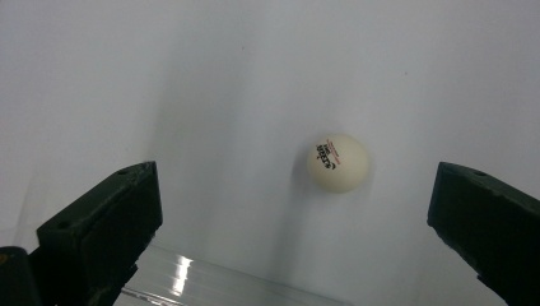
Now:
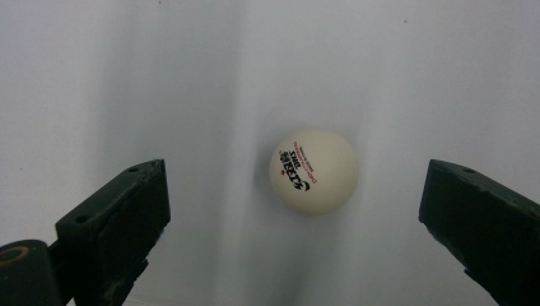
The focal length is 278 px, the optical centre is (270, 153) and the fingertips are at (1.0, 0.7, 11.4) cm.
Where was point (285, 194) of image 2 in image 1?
[318, 172]
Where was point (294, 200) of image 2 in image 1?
[323, 176]
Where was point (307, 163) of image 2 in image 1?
[335, 151]
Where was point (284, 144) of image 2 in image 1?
[319, 141]
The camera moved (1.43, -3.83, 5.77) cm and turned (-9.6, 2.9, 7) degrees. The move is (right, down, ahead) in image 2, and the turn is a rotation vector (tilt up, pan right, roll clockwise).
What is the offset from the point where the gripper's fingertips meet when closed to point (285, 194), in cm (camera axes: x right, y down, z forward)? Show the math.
Same point in image 1: (318, 172)
Lens distortion: small
Without the rotation = (318, 172) rotated by (9.6, -2.9, -7) degrees = (303, 120)
Disparity in y = 120 - 194 = -74 px
Pixels from centre = 120 - 153 = -33 px
Depth = (focal length * move down - pixels from centre * move ahead) / disparity = (278 * (-3.83) - (-33) * 5.77) / (-74) = (-1064.74 - (-190.41)) / (-74) = -874.33 / (-74) = 11.8 cm
Right of the camera = (x - centre x) * depth / focal length = (285 - 270) * 11.8 / 278 = 0.6 cm
Down from the camera = (y - centre y) * depth / focal length = (194 - 153) * 11.8 / 278 = 1.7 cm
Offset = (right, down, depth) - fingertips = (0.6, 1.7, 11.8) - (1.0, 0.7, 11.4) = (-0.4, 1.0, 0.4) cm
If I closed now, would that point be between the fingertips? maybe
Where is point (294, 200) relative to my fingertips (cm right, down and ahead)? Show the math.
Same point in image 1: (323, 176)
Lens distortion: small
Without the rotation = (323, 176) rotated by (9.6, -2.9, -7) degrees = (308, 124)
Disparity in y = 124 - 200 = -76 px
Pixels from centre = 124 - 153 = -29 px
Depth = (focal length * move down - pixels from centre * move ahead) / disparity = (278 * (-3.83) - (-29) * 5.77) / (-76) = (-1064.74 - (-167.33)) / (-76) = -897.41 / (-76) = 11.8 cm
Right of the camera = (x - centre x) * depth / focal length = (294 - 270) * 11.8 / 278 = 1.0 cm
Down from the camera = (y - centre y) * depth / focal length = (200 - 153) * 11.8 / 278 = 2.0 cm
Offset = (right, down, depth) - fingertips = (1.0, 2.0, 11.8) - (1.0, 0.7, 11.4) = (0.0, 1.3, 0.4) cm
If I closed now, would that point be between the fingertips? maybe
